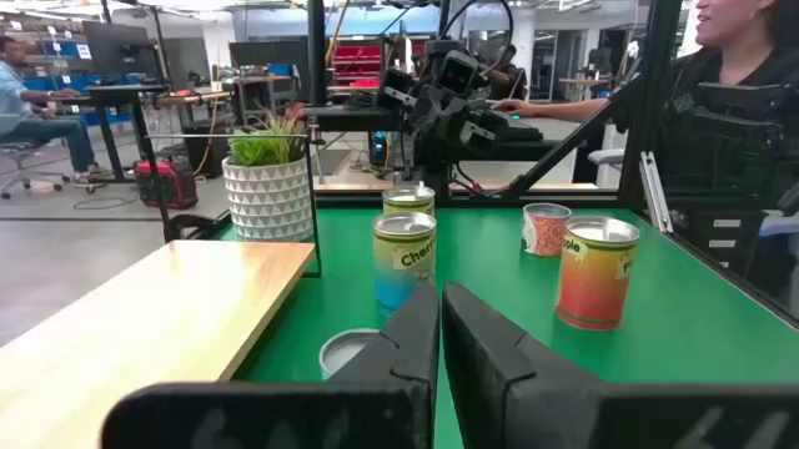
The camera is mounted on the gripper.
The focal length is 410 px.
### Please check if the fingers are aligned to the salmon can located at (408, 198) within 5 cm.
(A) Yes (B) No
(B)

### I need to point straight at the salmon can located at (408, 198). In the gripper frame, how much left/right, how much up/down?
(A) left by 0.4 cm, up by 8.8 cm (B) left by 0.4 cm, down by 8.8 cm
(B)

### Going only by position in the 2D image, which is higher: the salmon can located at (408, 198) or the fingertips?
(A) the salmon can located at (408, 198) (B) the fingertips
(A)

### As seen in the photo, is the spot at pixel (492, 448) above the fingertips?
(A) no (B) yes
(A)

